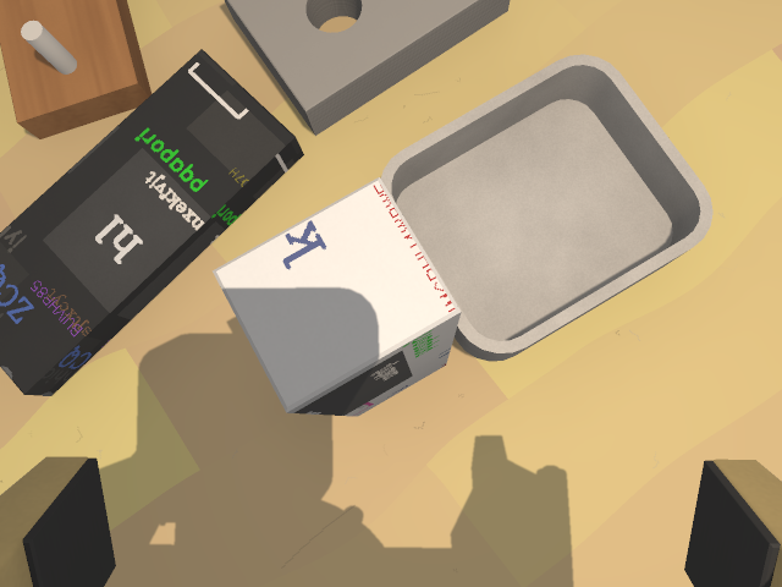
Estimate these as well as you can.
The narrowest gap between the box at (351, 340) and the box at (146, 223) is 61 millimetres.
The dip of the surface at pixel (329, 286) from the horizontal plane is 0°.
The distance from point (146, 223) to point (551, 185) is 158 millimetres.
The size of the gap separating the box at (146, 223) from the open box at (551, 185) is 40 millimetres.
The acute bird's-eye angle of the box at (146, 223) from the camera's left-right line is 45°.
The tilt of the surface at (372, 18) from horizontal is 0°.
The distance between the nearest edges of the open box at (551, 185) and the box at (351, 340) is 8 millimetres.
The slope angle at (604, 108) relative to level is 90°.
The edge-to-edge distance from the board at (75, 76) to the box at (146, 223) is 10 millimetres.
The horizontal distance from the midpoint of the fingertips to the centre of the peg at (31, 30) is 212 millimetres.
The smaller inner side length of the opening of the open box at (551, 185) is 75 millimetres.
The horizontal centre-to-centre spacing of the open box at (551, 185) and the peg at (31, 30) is 199 millimetres.
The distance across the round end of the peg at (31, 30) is 8 millimetres.
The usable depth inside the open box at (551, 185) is 25 millimetres.
